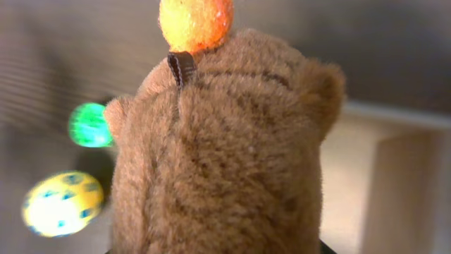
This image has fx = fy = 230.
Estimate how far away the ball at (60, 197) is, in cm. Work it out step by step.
Real size ≈ 6.0 cm
Edges: (53, 176), (72, 233)
Apparent size = √((72 - 53)² + (233 - 176)²) = 60 px
Distance = focal length × real size / apparent size = 230 × 6.0 / 60 = 23.0 cm
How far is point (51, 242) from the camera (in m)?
0.280
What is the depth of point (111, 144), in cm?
28.2
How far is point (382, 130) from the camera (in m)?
0.222
